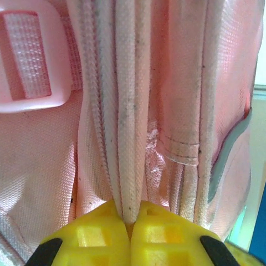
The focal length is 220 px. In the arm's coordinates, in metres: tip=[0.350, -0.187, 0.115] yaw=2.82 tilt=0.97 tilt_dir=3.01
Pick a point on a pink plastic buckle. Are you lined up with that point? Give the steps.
Pink plastic buckle: at (8, 55)
Where the gripper would land if it went straight down: (96, 198)
Offset right in the picture: about -0.026 m
Offset up in the picture: about 0.065 m
Picture right, in the arm's axes = (cos(yaw), sin(yaw)) = (cos(2.82), sin(2.82)) = (-0.949, 0.316)
Picture up, in the arm's axes = (-sin(yaw), cos(yaw)) = (-0.316, -0.949)
Move = offset right * picture right + offset up * picture up = -0.026 * (-0.949, 0.316) + 0.065 * (-0.316, -0.949) = (0.004, -0.070) m
Goal = tip + move = (0.350, -0.187) + (0.004, -0.070) = (0.354, -0.257) m
Length of the move = sqrt(0.004^2 + (-0.070)^2) = 0.070 m
Lined up (within 0.02 m)? 0.070 >= 0.02, so no
